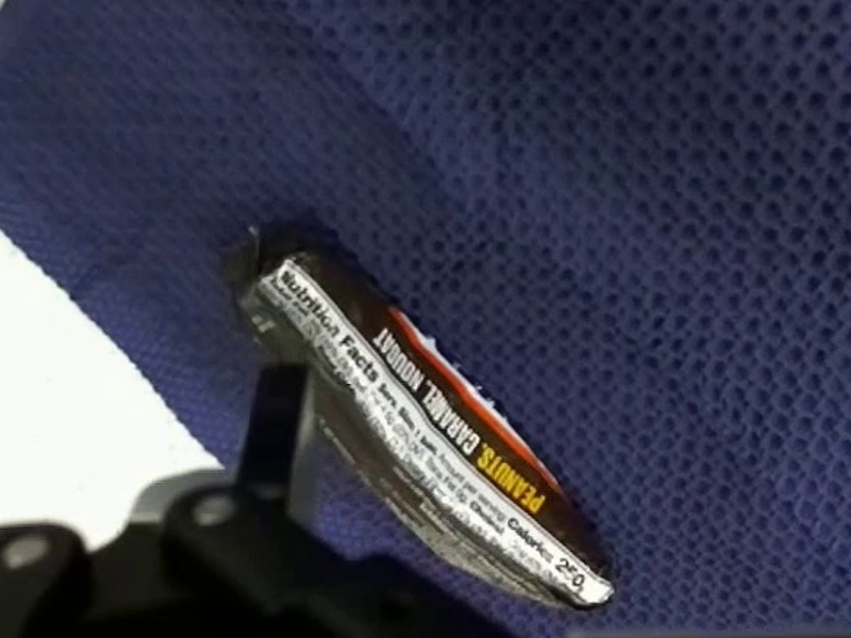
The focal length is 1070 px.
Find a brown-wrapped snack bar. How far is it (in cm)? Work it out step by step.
Position in the image: (438, 454)
Opposite edges: (239, 247), (585, 607)
Apparent span = √((585 − 239)² + (607 − 247)²) = 499 px
Real span ≈ 12.0 cm
Depth = focal length × real span / apparent span = 1070 × 12.0 / 499 = 25.7 cm
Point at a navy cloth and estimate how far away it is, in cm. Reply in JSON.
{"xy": [548, 19], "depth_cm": 21.2}
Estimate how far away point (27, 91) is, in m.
0.260
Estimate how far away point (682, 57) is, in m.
0.207
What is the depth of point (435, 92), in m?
0.226
